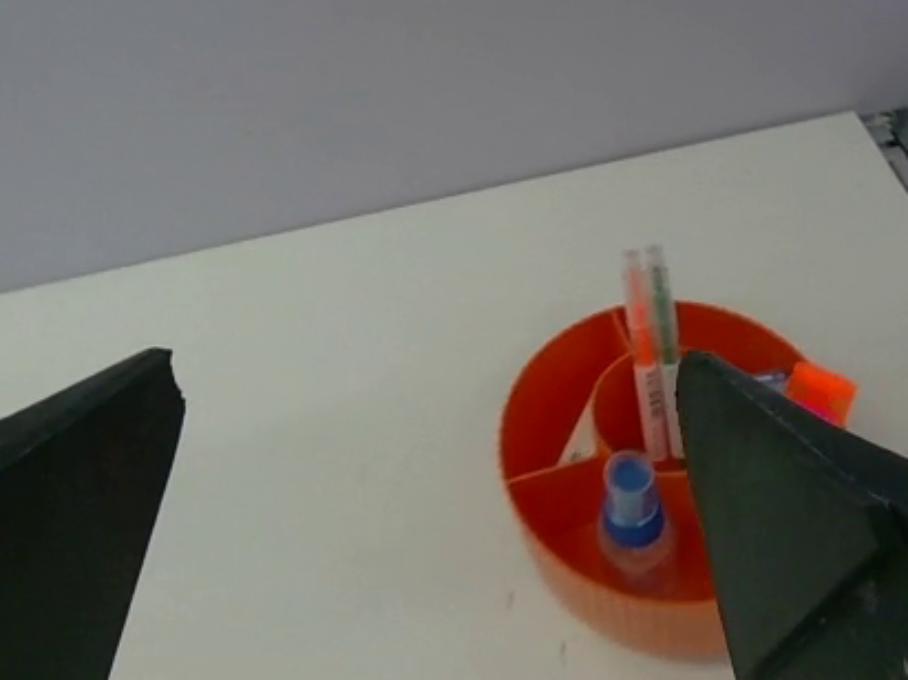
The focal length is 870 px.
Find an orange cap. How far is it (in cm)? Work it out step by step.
Pixel: (820, 387)
Opposite edges: (789, 375), (852, 406)
Span in the image = sqrt((852 - 789)**2 + (406 - 375)**2) = 70 px
True span ~ 2.8 cm
Distance = focal length * true span / span in the image = 870 * 2.8 / 70 = 34.8 cm
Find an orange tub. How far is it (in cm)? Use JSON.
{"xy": [615, 590], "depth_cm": 34.3}
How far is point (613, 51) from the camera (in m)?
0.556
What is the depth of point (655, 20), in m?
0.541
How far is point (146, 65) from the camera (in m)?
0.533
